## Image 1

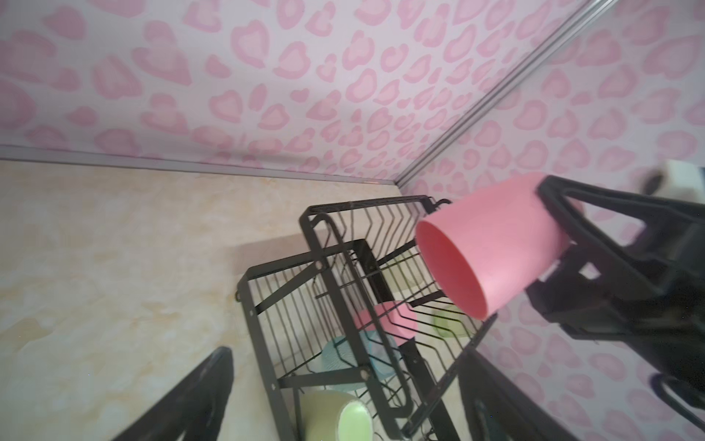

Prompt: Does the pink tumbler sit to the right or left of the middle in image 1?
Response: right

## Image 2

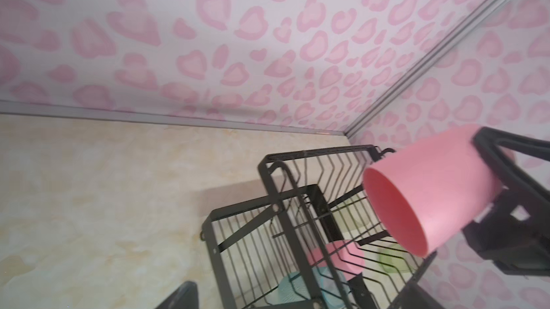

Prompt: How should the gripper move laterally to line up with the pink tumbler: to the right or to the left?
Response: right

